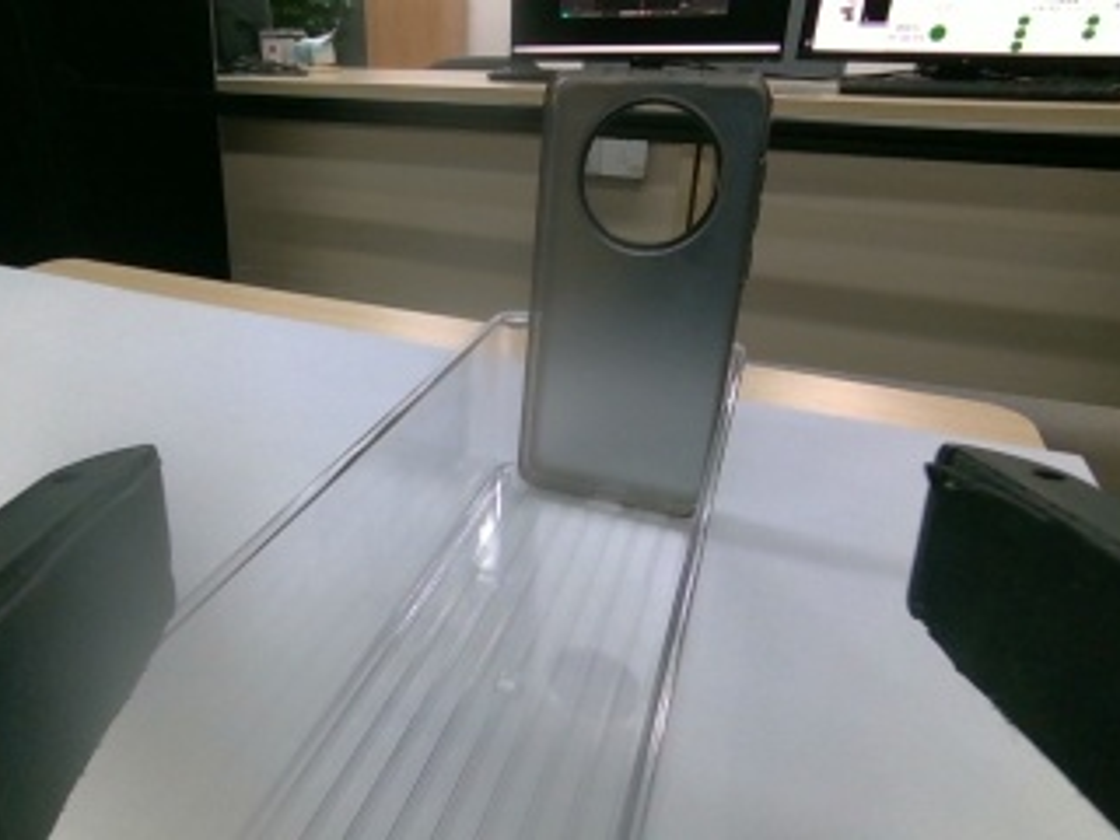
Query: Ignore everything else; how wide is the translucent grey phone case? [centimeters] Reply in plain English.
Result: Probably around 7.9 centimetres.
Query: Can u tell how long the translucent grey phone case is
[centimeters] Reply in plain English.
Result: Roughly 16.5 centimetres.
